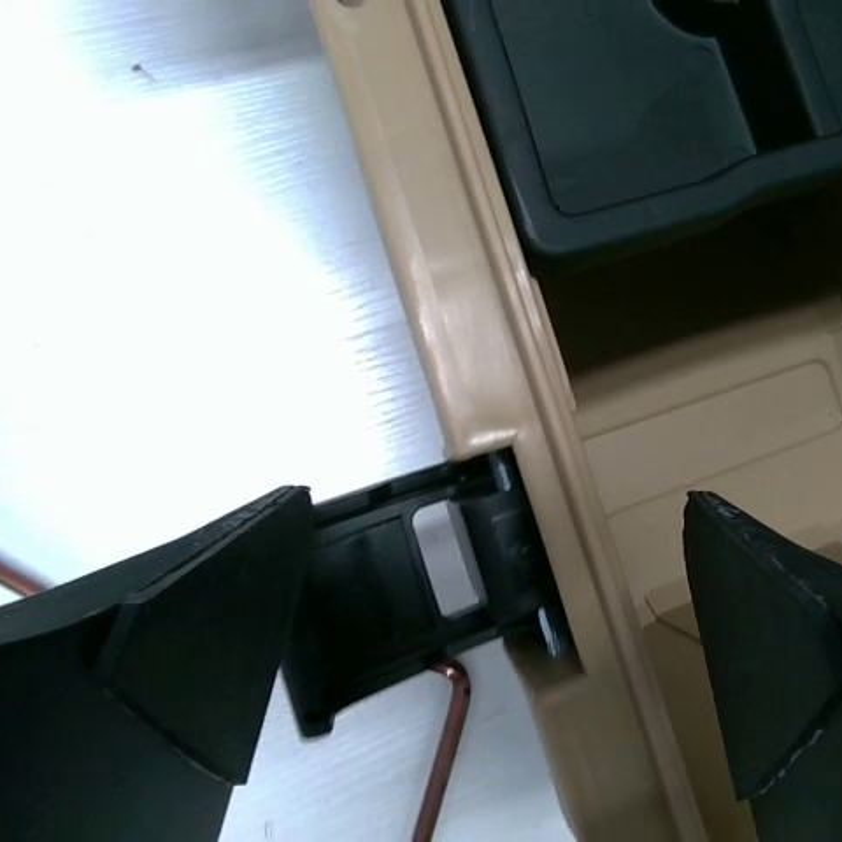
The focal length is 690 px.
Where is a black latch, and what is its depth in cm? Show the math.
Position in the image: (411, 588)
Edge pixels: (371, 488), (431, 669)
Size in pixels = √((431 - 371)² + (669 - 488)²) = 191 px
True size ≈ 4.8 cm
Depth = focal length × true size / size in pixels = 690 × 4.8 / 191 = 17.3 cm
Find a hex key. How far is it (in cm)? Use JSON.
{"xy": [439, 756], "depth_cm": 29.5}
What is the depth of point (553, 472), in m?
0.142
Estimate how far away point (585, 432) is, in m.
0.317
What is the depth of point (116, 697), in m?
0.080
